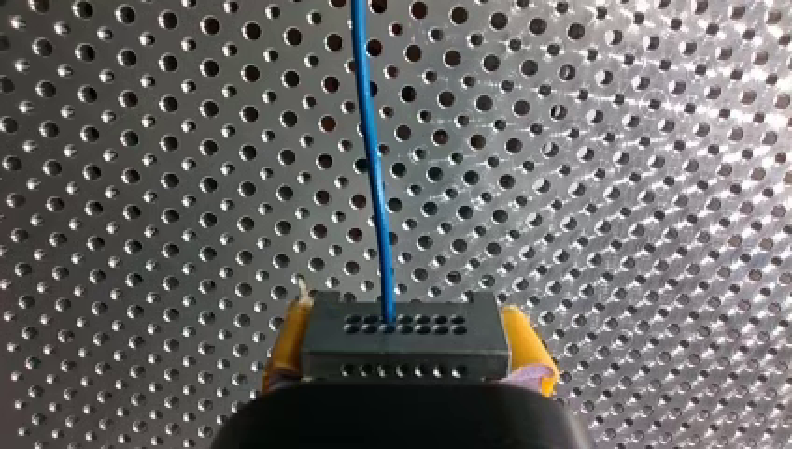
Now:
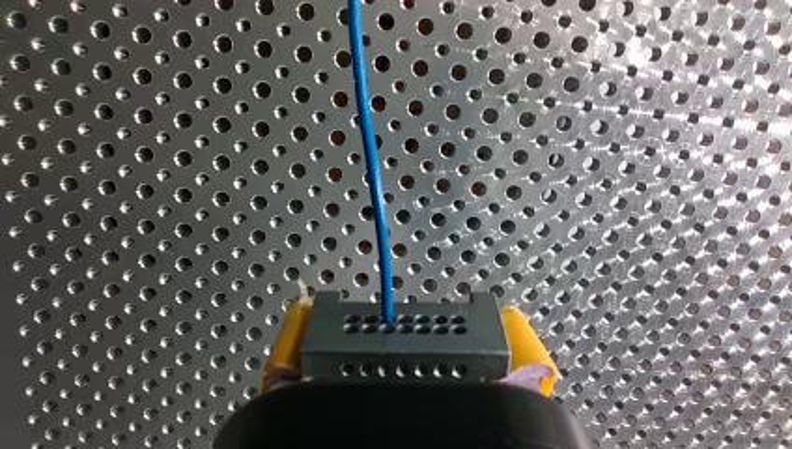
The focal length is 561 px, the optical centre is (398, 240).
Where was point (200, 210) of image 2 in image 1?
[187, 196]
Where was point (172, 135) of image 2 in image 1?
[158, 119]
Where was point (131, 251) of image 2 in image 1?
[117, 237]
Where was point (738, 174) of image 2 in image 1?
[733, 166]
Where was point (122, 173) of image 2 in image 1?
[107, 157]
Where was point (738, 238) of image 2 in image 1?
[731, 230]
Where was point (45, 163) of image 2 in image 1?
[28, 146]
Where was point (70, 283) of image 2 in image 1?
[55, 268]
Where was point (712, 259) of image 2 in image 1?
[704, 250]
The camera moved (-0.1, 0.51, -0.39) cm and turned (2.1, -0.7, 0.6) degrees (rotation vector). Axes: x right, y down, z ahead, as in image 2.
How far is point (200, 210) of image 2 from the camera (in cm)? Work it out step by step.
In image 1: (187, 196)
Lens distortion: small
Corrected for the turn = (187, 196) rotated by (-2.1, 0.7, -0.6) degrees = (195, 219)
Shift in y = 219 - 210 = 9 px, too small to triangulate
Estimated depth ~ 31.3 cm
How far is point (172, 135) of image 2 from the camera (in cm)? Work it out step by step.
In image 1: (158, 119)
Lens distortion: small
Corrected for the turn = (158, 119) rotated by (-2.1, 0.7, -0.6) degrees = (167, 143)
Shift in y = 143 - 135 = 8 px, too small to triangulate
Estimated depth ~ 29.8 cm
